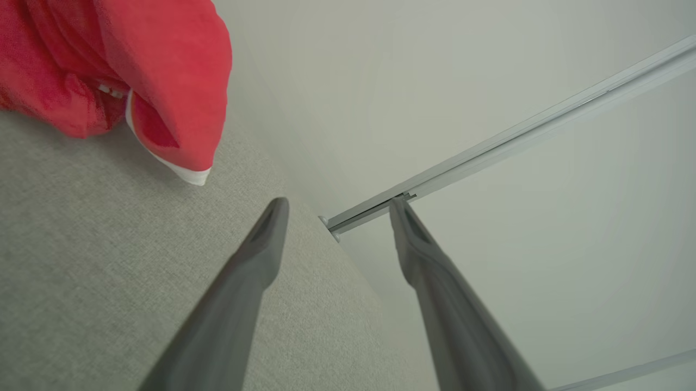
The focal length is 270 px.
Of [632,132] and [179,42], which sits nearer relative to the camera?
[179,42]

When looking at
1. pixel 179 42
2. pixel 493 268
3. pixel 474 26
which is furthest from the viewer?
pixel 493 268

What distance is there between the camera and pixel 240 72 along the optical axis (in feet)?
2.057

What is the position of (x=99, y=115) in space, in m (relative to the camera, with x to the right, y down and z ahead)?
(-0.162, -0.048, 0.166)

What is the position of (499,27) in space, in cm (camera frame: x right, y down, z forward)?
(32.5, -34.9, 55.4)

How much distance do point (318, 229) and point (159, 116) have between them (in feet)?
0.962

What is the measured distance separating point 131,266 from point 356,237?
671mm

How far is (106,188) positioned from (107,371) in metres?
0.113

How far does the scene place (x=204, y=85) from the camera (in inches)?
7.23

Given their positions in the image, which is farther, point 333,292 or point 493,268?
point 493,268

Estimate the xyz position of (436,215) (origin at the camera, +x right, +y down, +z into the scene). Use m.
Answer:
(0.251, 0.073, 0.757)

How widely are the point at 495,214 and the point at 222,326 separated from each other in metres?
0.812

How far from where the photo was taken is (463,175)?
27.58 inches

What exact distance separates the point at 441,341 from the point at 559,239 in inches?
35.99

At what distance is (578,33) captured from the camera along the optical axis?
54.7 centimetres

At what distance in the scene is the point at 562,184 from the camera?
68.4 centimetres

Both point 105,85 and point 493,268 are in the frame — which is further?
point 493,268

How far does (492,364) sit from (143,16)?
218mm

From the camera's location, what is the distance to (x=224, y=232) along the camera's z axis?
250 mm

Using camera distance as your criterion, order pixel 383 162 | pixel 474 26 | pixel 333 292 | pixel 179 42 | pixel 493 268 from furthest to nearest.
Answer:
pixel 493 268 > pixel 383 162 > pixel 474 26 > pixel 333 292 > pixel 179 42

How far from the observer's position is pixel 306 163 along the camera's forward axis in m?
0.718

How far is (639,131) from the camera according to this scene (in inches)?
23.98

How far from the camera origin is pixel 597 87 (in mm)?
578
